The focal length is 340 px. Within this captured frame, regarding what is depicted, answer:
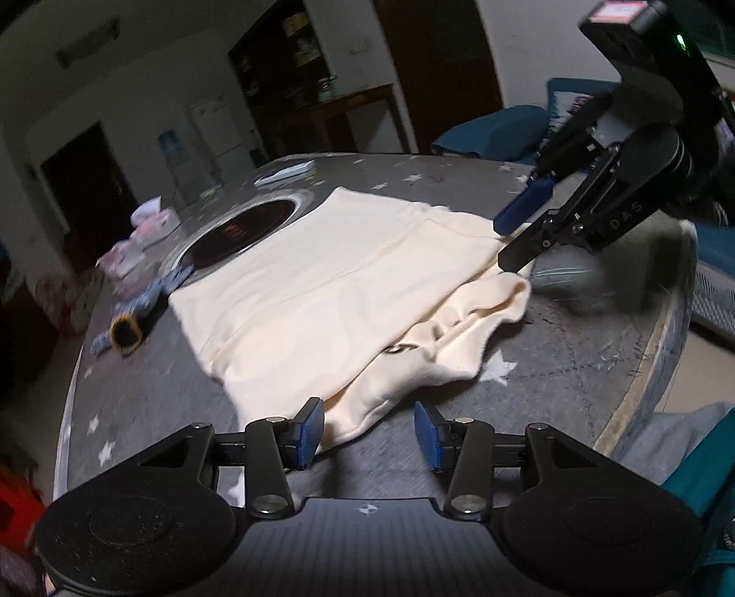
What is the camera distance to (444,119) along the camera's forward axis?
216.6 centimetres

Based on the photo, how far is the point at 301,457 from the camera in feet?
0.339

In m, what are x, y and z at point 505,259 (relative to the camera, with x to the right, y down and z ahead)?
(0.089, -0.042, 0.210)

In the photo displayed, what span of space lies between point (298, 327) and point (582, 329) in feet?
0.621

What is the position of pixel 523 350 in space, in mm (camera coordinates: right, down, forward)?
(91, 16, 189)

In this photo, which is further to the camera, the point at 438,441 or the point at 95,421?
the point at 95,421

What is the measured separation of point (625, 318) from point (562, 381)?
0.072m

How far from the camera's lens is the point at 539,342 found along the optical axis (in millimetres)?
189

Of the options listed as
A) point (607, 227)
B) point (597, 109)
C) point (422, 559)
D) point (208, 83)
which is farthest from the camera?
point (208, 83)

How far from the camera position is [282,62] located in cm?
299.0

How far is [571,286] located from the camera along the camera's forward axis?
0.215 meters

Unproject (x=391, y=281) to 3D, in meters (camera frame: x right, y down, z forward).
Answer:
(0.016, -0.031, 0.252)

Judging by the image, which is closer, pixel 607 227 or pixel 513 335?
pixel 607 227

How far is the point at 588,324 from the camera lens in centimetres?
18.5

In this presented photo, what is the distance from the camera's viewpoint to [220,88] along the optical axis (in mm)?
3641

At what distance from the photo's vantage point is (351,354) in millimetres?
203

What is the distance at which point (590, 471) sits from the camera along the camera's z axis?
6.3cm

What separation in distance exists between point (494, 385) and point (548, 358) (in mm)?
38

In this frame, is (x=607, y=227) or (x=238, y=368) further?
(x=238, y=368)

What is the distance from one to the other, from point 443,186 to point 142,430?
0.438 m

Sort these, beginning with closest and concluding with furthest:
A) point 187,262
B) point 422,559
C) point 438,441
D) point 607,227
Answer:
point 422,559, point 438,441, point 607,227, point 187,262

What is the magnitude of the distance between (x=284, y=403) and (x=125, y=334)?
27.7 cm

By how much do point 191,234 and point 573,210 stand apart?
0.723 meters
